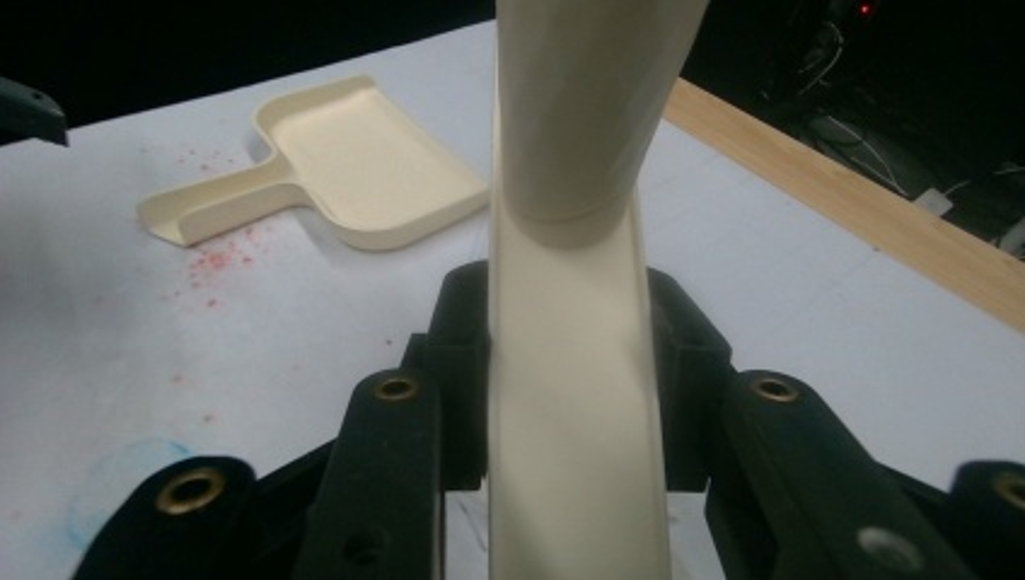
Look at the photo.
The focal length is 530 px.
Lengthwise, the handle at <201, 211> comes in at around three inches.
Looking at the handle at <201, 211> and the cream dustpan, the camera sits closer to the handle.
